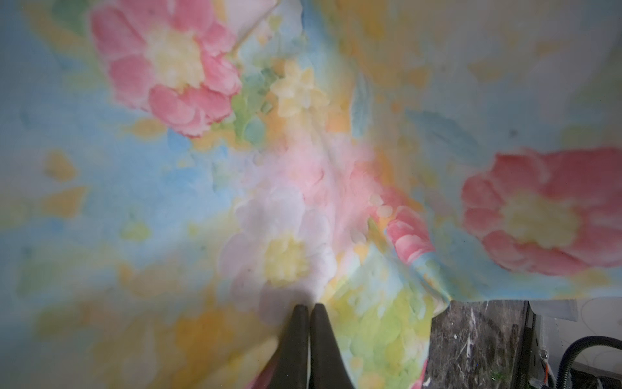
Input: How far is pixel (337, 180) from where the picture was taken?
Output: 11.0cm.
Input: Can you tell how far the cloth at pixel (168, 169) is from the camera?
Output: 6.9cm.
Input: Which of these is closer to the viewer: pixel (226, 92) or pixel (416, 370)?
Output: Pixel (226, 92).
Input: If I'm looking through this camera, how far away is pixel (367, 306)?
Output: 12.0cm.
Input: In this picture, how far from the camera is pixel (199, 173)?
Output: 7.4cm.
Input: What's the camera's distance to pixel (184, 74)?
Output: 7.0cm.
Input: From this vantage point, how far off is pixel (301, 313)?
Output: 8.5cm.
Input: How far from pixel (367, 306) is the cloth at pixel (168, 169)?
Output: 11.3cm.
